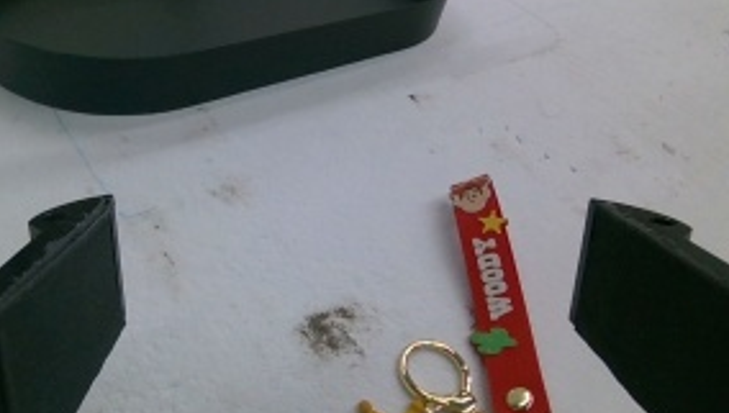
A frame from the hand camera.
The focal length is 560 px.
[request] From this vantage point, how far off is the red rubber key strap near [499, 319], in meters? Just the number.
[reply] 0.205
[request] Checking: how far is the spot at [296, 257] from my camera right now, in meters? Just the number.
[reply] 0.212
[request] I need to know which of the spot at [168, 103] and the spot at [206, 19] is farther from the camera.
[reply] spot at [206, 19]
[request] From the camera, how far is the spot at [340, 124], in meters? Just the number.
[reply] 0.275
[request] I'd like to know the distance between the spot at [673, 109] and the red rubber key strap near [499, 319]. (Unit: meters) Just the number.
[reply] 0.238
